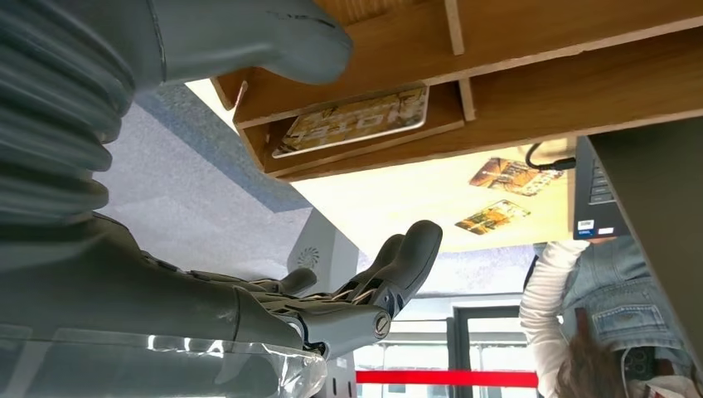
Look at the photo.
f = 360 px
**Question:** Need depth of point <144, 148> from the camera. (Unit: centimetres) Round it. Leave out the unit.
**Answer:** 177

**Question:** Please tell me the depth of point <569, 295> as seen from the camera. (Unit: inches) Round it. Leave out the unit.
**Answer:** 29

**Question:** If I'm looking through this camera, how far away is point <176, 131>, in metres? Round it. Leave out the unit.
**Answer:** 1.62

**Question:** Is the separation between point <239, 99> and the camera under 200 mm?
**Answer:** Yes

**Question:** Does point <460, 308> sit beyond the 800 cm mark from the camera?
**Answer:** No

